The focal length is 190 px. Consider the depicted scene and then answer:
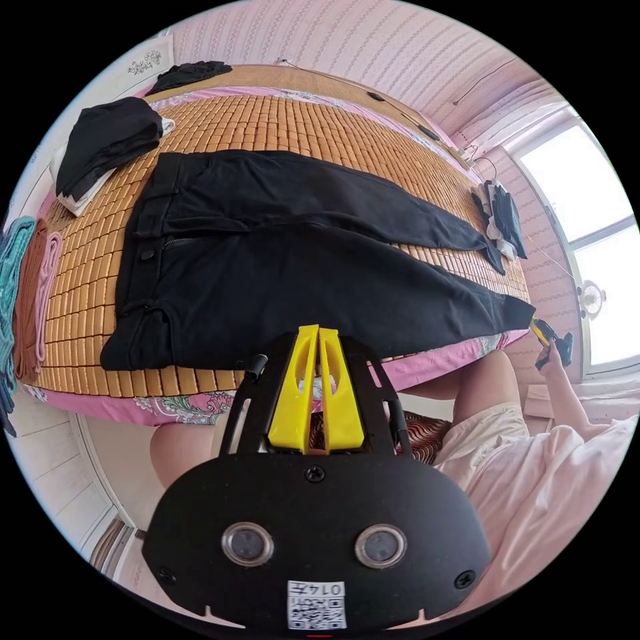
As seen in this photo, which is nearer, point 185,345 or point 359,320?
point 185,345

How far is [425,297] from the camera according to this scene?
29.4 cm

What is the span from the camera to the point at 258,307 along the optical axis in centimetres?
20.2

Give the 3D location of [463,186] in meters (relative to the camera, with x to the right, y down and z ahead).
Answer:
(0.638, -0.636, 0.554)

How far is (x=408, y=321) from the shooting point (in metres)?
0.271

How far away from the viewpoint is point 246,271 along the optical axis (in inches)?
7.99

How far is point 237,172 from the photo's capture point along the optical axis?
0.214 meters

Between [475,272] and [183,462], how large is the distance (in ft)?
2.345

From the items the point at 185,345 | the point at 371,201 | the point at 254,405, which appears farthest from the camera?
the point at 371,201

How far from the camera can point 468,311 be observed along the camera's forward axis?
34.2 centimetres

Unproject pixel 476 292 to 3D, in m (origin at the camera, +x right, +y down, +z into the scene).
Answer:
(0.385, -0.087, 0.372)

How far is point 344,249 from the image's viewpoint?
247 millimetres

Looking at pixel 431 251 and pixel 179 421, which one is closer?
pixel 179 421

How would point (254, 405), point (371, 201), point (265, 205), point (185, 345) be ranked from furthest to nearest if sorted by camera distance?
point (371, 201) → point (265, 205) → point (185, 345) → point (254, 405)

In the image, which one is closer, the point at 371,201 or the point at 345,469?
the point at 345,469

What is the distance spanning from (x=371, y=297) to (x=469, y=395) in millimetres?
384

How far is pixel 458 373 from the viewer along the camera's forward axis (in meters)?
0.482

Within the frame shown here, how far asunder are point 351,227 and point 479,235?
0.523m

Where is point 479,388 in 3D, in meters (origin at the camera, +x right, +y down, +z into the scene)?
(0.393, 0.153, 0.356)

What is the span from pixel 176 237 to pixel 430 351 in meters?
0.418

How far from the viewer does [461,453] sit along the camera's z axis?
0.228 meters

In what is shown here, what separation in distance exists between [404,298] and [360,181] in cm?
24.9

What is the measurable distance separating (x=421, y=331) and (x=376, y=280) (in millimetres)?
111
